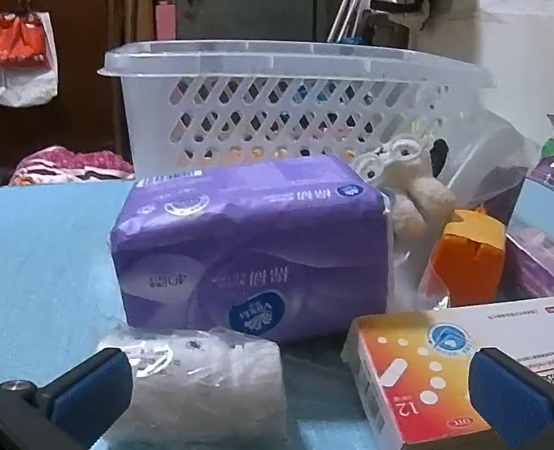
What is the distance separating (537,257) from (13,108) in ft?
7.927

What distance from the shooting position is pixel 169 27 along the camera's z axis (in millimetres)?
2606

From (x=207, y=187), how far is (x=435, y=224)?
0.448 feet

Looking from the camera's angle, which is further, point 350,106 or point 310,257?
point 350,106

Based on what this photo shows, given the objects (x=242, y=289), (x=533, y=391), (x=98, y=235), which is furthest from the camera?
(x=98, y=235)

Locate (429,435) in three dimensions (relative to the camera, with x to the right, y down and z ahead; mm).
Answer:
(53, 74, 175)

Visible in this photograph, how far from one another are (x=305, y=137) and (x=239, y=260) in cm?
16.2

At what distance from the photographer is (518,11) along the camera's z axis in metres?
1.154

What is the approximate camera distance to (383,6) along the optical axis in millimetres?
1548

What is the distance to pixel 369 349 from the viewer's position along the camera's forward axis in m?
0.216

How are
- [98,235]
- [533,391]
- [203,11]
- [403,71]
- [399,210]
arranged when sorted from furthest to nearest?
[203,11] > [98,235] > [403,71] > [399,210] > [533,391]

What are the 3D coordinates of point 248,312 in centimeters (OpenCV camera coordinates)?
(-1.3, 3.8, 23.5)

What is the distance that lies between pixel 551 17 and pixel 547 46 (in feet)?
0.228

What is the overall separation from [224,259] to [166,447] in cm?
8.1

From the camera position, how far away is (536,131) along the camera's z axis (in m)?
1.145

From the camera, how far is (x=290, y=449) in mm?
197

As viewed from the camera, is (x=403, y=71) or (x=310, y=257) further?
(x=403, y=71)

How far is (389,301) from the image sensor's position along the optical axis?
10.94 inches

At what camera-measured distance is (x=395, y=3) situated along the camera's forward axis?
4.981 feet

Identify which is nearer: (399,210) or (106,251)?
(399,210)

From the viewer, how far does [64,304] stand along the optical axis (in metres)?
0.290

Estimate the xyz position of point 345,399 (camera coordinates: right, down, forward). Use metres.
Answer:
(0.029, 0.076, 0.225)

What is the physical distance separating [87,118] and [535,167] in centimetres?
197.9
